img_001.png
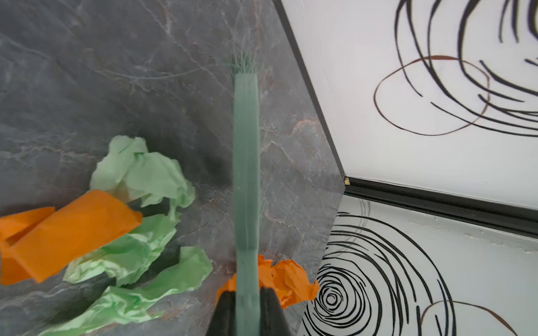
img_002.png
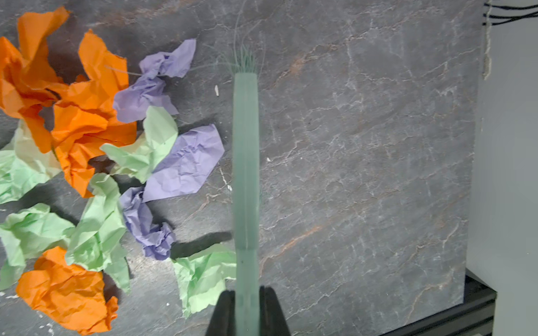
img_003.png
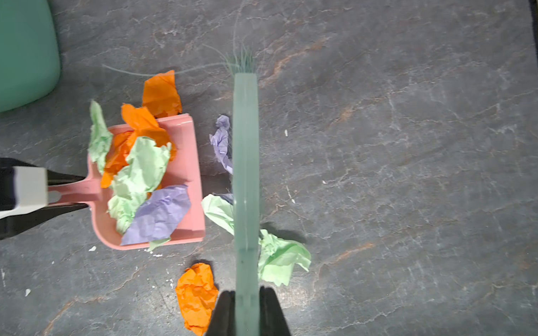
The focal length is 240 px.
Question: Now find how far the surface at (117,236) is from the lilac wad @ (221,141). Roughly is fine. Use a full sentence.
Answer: The distance from the lilac wad @ (221,141) to the surface at (117,236) is 7 in.

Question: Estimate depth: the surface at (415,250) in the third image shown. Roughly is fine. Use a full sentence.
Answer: The surface at (415,250) in the third image shown has a depth from the camera of 13 in.

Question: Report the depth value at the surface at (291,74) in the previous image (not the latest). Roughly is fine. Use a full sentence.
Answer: The surface at (291,74) in the previous image (not the latest) appears at a camera distance of 10 in.

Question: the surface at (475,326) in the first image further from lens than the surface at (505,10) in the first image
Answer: Yep

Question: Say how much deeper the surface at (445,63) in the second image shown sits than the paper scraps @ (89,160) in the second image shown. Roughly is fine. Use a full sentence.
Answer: From the camera, the surface at (445,63) in the second image shown is more distant than the paper scraps @ (89,160) in the second image shown by 5 in.

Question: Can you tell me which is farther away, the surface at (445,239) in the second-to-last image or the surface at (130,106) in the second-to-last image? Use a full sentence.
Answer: Comparing how far the surface at (445,239) in the second-to-last image and the surface at (130,106) in the second-to-last image are from the camera, the farther is the surface at (445,239) in the second-to-last image.

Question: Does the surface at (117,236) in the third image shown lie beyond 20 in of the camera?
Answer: Nope

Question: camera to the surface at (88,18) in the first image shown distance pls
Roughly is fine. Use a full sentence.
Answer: The surface at (88,18) in the first image shown sits 5 in from the camera.

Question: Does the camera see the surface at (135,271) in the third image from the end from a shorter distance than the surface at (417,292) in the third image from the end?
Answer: Yep

